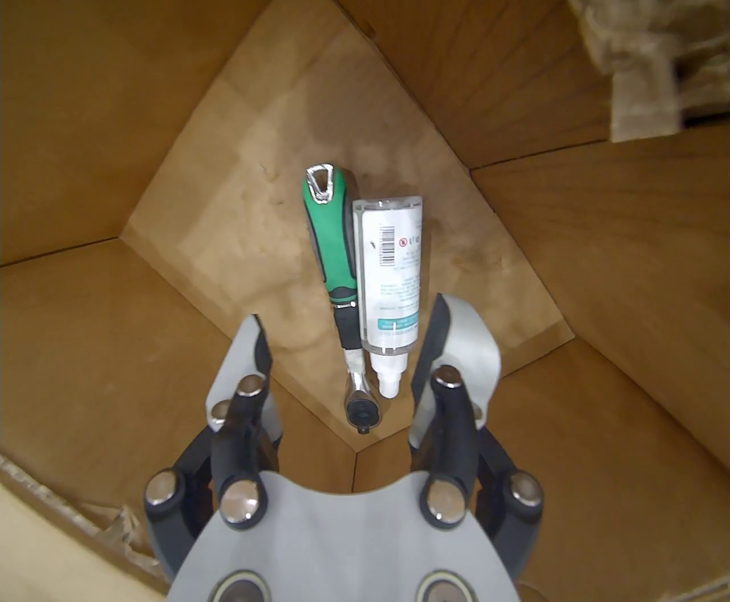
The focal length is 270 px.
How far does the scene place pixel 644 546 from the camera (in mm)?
106

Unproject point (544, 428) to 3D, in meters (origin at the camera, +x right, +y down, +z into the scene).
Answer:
(0.117, 0.081, 0.175)

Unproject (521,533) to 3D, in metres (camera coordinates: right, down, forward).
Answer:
(0.037, 0.053, 0.062)

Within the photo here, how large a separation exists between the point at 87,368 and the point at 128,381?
0.02 meters

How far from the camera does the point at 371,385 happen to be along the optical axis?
0.771 ft

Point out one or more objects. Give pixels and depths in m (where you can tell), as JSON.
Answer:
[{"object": "green-handled ratchet wrench", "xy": [332, 245], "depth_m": 0.171}, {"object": "clear bottle", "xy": [393, 268]}]

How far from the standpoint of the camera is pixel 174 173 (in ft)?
0.63

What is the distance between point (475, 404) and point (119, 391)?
0.19 meters

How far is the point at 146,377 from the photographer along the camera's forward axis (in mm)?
171

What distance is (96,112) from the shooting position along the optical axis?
0.12 meters

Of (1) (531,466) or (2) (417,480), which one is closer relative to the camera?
(2) (417,480)

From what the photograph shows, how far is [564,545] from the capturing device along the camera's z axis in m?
0.13

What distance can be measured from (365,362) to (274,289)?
94mm

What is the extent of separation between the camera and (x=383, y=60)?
15.1 centimetres

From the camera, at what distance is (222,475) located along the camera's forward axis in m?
0.06

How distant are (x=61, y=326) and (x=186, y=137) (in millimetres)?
140

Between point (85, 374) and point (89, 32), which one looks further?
point (85, 374)

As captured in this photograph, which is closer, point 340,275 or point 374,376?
point 340,275
